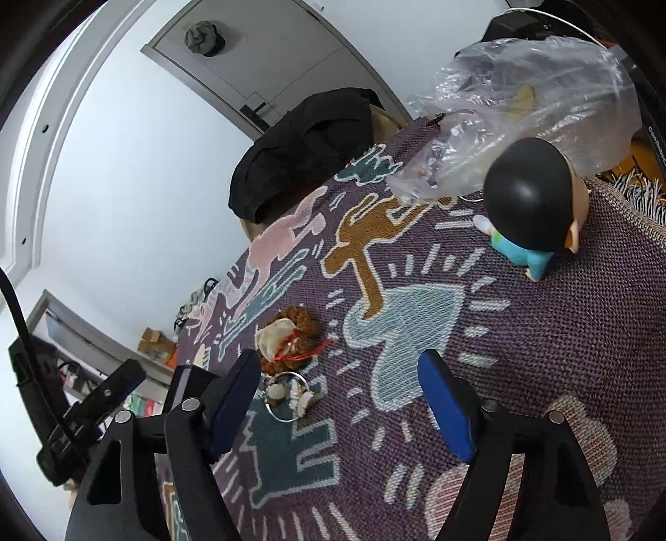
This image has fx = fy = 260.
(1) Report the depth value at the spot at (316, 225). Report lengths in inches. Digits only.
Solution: 16
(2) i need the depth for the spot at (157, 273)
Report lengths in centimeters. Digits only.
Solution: 176
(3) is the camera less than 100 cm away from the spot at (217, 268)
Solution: no
